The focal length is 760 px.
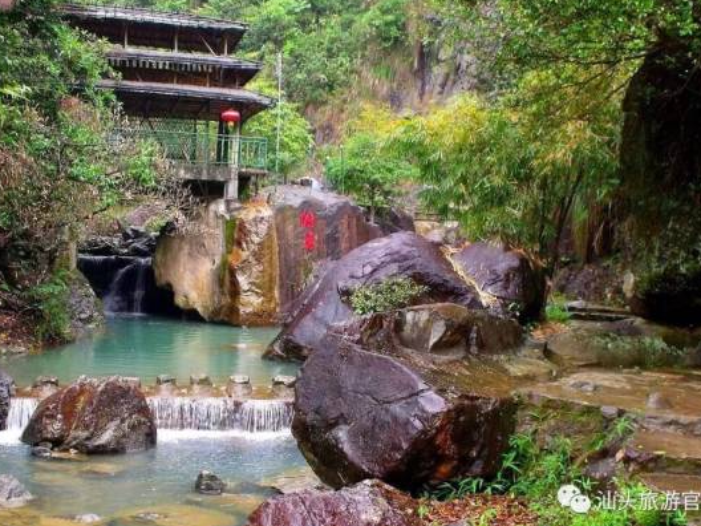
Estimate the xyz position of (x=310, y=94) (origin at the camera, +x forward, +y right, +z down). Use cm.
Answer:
(3794, -202, -836)

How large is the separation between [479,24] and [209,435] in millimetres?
5968

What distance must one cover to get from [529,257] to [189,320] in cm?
1031

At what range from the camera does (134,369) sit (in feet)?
42.3

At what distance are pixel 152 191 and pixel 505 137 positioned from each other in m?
8.35

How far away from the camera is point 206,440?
955 cm

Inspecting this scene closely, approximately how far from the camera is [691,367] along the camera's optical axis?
848 centimetres

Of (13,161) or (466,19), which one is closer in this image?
(466,19)

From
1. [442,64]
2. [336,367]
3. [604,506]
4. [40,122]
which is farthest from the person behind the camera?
[442,64]

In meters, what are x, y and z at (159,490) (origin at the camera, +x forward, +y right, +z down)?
(7.44, -1.86, 2.22)

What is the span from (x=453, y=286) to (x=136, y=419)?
583 centimetres

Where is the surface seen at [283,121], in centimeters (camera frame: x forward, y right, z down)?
(3167, -279, -588)

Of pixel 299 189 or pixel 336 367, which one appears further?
pixel 299 189

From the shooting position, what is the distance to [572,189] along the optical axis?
13.0 m

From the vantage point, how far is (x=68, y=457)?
329 inches

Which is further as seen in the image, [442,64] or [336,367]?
[442,64]

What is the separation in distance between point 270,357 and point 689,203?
307 inches

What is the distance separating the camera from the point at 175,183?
1878 centimetres

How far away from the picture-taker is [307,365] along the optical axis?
6524 mm

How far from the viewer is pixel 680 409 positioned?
244 inches

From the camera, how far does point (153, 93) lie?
849 inches

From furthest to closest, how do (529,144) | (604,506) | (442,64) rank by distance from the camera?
(442,64), (529,144), (604,506)

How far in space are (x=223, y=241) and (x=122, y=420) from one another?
11.9 meters
